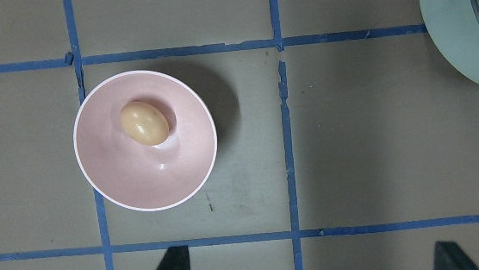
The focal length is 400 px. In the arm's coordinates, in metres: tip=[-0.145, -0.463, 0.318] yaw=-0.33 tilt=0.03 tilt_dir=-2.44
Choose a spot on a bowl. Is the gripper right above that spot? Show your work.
Bowl: at (172, 178)
Spot straight below the gripper: (293, 123)
Offset right in the image ≈ -0.142 m
Offset up in the image ≈ -0.061 m
Image right, in the arm's axes = (cos(yaw), sin(yaw)) = (cos(-0.33), sin(-0.33)) = (0.946, -0.324)
Image up, in the arm's axes = (-sin(yaw), cos(yaw)) = (0.324, 0.946)
Move = offset right × image right + offset up × image up = -0.142 × (0.946, -0.324) + (-0.061) × (0.324, 0.946) = (-0.154, -0.012) m
Target = tip + move = (-0.145, -0.463) + (-0.154, -0.012) = (-0.299, -0.475) m
Distance to move = √((-0.154)² + (-0.012)²) = 0.154 m
Lined up (within 0.02 m)? 0.154 ≥ 0.02, so no
